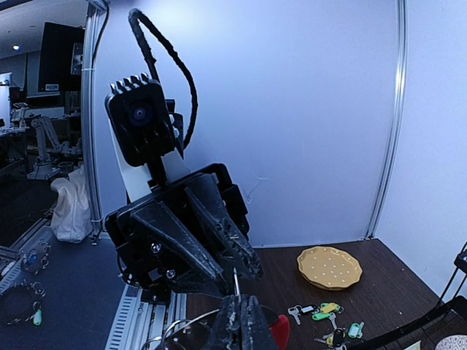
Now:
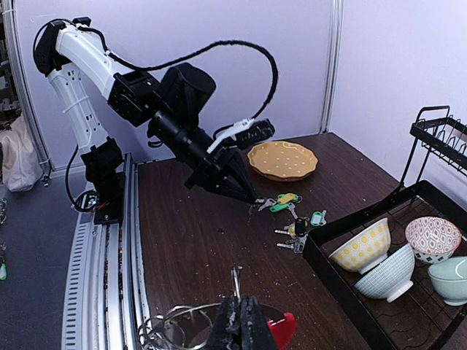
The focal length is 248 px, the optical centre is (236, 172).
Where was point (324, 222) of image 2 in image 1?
[360, 334]
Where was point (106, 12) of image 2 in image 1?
[183, 96]
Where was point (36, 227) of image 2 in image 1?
[79, 285]
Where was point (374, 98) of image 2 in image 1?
[423, 211]
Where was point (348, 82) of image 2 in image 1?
[400, 191]
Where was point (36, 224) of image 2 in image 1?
[79, 281]
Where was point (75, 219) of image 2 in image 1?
[121, 289]
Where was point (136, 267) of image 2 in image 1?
out of view
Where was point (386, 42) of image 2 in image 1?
[440, 156]
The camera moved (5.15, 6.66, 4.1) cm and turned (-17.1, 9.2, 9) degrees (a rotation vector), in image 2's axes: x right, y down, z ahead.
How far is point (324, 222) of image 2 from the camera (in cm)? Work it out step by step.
Match in image 1: (360, 334)
Lens distortion: too large to triangulate
Estimated depth ≈ 50.0 cm
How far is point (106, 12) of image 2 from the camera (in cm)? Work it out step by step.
Match in image 1: (183, 96)
Lens distortion: too large to triangulate
Estimated depth ≈ 50.3 cm
